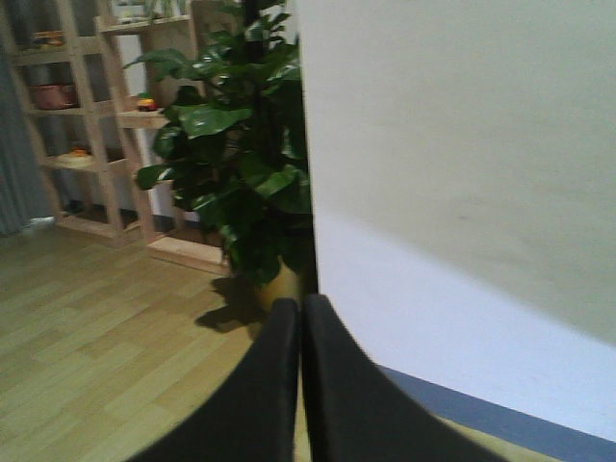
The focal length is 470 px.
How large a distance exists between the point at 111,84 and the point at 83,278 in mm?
1043

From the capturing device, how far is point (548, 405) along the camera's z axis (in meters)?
1.24

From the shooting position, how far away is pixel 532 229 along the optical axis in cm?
110.1

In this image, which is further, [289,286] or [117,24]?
[117,24]

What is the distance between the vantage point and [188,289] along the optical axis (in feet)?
7.60

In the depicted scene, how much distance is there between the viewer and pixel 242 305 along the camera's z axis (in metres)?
2.12

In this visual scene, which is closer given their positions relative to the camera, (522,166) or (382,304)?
(522,166)

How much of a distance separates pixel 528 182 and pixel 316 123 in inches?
22.18

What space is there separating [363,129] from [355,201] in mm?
208

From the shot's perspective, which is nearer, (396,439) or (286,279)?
(396,439)

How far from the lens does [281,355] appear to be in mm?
88

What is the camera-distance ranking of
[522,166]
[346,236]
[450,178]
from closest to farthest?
[522,166]
[450,178]
[346,236]

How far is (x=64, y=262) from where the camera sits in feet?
9.02

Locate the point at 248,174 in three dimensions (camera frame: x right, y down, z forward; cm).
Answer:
(-16.7, -11.8, 159.3)

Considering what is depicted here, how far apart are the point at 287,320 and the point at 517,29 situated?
3.473 ft

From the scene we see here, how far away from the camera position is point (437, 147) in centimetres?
116.0

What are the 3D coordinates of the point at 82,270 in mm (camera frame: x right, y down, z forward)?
(-1179, 332, 2613)

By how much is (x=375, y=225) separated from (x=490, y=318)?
376 mm

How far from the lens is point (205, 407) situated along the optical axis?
0.07 metres

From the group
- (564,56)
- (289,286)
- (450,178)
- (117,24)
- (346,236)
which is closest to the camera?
(564,56)

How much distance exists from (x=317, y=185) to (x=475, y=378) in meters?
0.70

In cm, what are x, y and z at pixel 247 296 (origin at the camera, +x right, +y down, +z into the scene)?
(-23.4, 39.9, 218.7)

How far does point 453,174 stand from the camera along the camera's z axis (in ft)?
3.81
